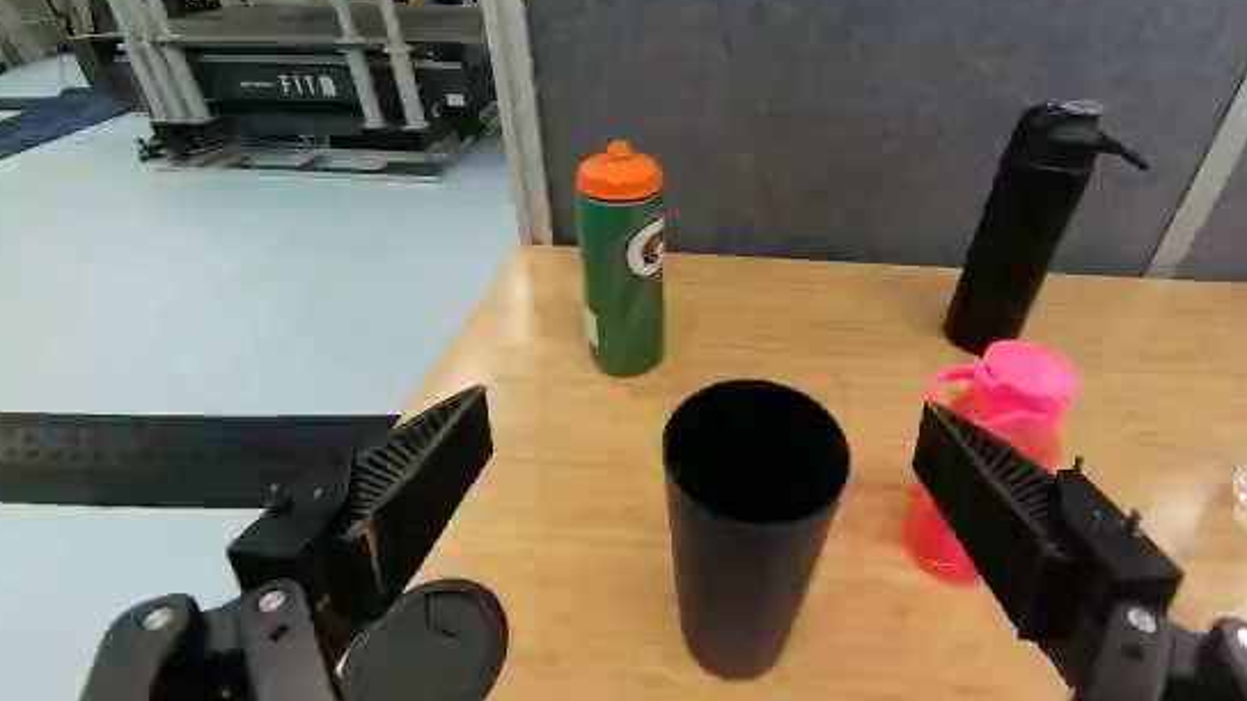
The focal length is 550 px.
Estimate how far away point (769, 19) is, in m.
0.606
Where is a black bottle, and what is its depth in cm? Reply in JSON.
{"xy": [1018, 230], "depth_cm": 51.0}
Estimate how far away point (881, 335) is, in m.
0.605
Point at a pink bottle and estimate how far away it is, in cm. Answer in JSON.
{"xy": [1007, 404], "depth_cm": 29.7}
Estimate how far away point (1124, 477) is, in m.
0.453
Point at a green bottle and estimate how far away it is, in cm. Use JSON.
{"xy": [624, 289], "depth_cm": 47.7}
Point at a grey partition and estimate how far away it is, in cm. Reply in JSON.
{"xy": [865, 35], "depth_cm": 61.1}
